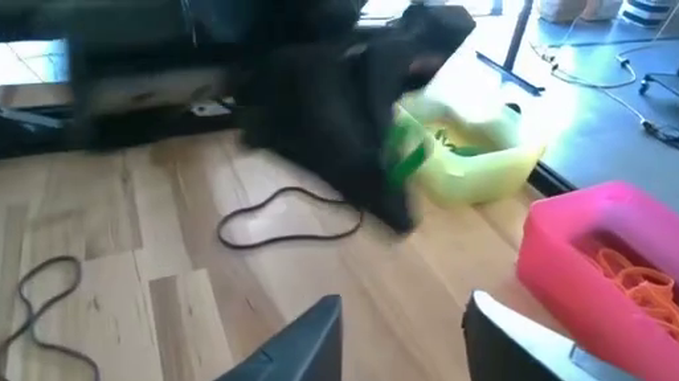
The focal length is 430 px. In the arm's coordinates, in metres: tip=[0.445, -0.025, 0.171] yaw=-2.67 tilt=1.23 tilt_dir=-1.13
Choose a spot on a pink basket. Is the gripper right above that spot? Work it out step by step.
Pink basket: at (605, 216)
Where the gripper would land: below the picture
Error right in the picture ≈ 0.226 m
Error up in the picture ≈ 0.249 m
Picture right, in the arm's axes = (cos(yaw), sin(yaw)) = (cos(-2.67), sin(-2.67)) = (-0.891, -0.454)
Picture up, in the arm's axes = (-sin(yaw), cos(yaw)) = (0.454, -0.891)
Move = error right * picture right + error up * picture up = 0.226 * (-0.891, -0.454) + 0.249 * (0.454, -0.891) = (-0.088, -0.324) m
Target = tip + move = (0.445, -0.025) + (-0.088, -0.324) = (0.357, -0.349) m
Length of the move = sqrt((-0.088)^2 + (-0.324)^2) = 0.336 m
Lined up (within 0.02 m)? 0.336 >= 0.02, so no
